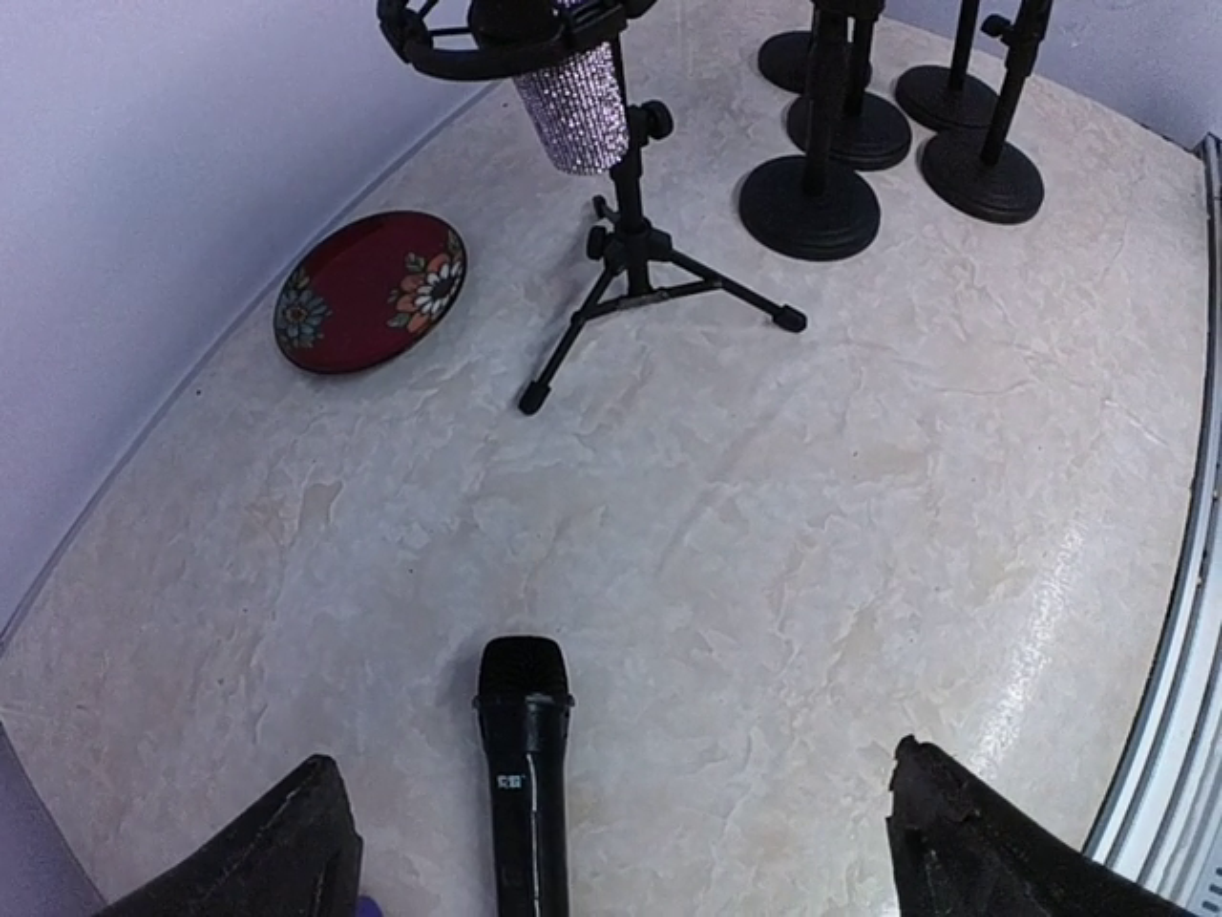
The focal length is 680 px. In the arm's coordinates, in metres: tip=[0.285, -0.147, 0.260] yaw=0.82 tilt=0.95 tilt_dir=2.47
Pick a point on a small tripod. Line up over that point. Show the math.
Small tripod: pixel (631, 247)
Going straight down, the gripper lands at: (680, 789)
Gap right in the image ≈ -0.008 m
Gap up in the image ≈ 0.294 m
Image right, in the arm's axes = (cos(yaw), sin(yaw)) = (cos(0.82), sin(0.82)) = (0.682, 0.731)
Image up, in the arm's axes = (-sin(yaw), cos(yaw)) = (-0.731, 0.682)
Move = gap right × image right + gap up × image up = -0.008 × (0.682, 0.731) + 0.294 × (-0.731, 0.682) = (-0.220, 0.195) m
Target = tip + move = (0.285, -0.147) + (-0.220, 0.195) = (0.065, 0.048) m
Distance to move = √((-0.220)² + 0.195²) = 0.294 m
Lined up before the move (within 0.02 m)? 0.294 ≥ 0.02, so no
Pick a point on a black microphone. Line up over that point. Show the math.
Black microphone: pixel (524, 702)
Going straight down, the gripper lands at: (680, 789)
Gap right in the image ≈ -0.070 m
Gap up in the image ≈ 0.043 m
Image right, in the arm's axes = (cos(yaw), sin(yaw)) = (cos(0.82), sin(0.82)) = (0.682, 0.731)
Image up, in the arm's axes = (-sin(yaw), cos(yaw)) = (-0.731, 0.682)
Move = gap right × image right + gap up × image up = -0.070 × (0.682, 0.731) + 0.043 × (-0.731, 0.682) = (-0.079, -0.022) m
Target = tip + move = (0.285, -0.147) + (-0.079, -0.022) = (0.206, -0.169) m
Distance to move = √((-0.079)² + (-0.022)²) = 0.082 m
Lined up before the move (within 0.02 m)? 0.082 ≥ 0.02, so no
